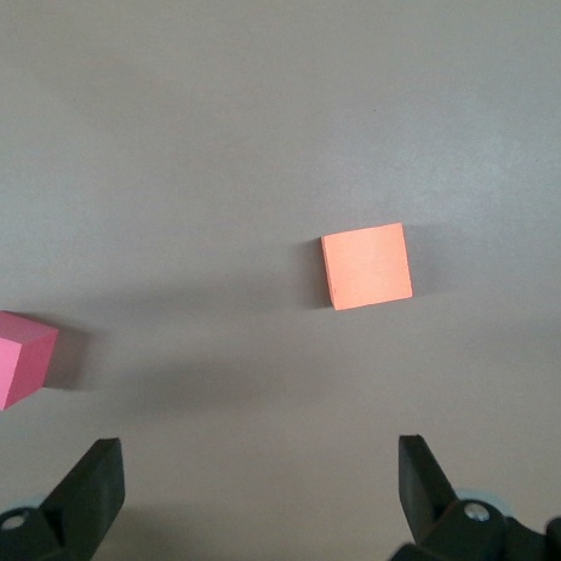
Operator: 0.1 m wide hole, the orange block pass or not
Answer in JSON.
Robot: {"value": true}
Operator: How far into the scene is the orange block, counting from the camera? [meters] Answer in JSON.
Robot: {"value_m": 0.365}
